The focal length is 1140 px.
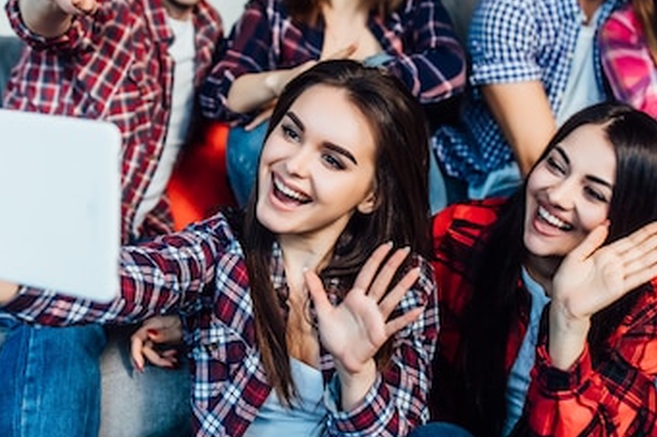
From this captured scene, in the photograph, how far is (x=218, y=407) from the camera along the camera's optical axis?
1463 millimetres

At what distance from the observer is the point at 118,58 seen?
1912 millimetres

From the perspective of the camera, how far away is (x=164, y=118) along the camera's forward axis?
6.69 ft

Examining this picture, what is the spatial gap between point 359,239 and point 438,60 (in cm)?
72

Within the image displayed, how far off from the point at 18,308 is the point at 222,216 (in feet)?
1.18

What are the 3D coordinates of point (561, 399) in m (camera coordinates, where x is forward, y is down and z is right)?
(1.41, 0.22, 0.29)

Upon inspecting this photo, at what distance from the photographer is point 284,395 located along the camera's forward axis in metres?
1.46

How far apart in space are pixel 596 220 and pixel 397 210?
0.27 m

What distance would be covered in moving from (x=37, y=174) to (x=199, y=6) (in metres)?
1.16

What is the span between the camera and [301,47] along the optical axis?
2168mm

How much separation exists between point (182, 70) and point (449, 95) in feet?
1.67

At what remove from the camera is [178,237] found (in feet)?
4.88

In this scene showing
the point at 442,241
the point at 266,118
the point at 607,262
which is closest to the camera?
the point at 607,262

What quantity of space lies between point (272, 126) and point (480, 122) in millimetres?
849

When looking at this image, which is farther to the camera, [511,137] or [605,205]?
[511,137]

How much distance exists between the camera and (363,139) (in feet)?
4.83

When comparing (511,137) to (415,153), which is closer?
(415,153)

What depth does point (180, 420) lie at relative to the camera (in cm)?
170

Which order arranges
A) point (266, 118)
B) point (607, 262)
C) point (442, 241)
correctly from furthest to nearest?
point (266, 118)
point (442, 241)
point (607, 262)

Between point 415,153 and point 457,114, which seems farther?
point 457,114

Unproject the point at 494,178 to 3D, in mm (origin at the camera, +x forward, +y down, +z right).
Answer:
(2191, -78, 319)

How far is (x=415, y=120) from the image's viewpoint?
153 centimetres

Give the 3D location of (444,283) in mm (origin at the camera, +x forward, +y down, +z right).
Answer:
(1691, 97, 171)
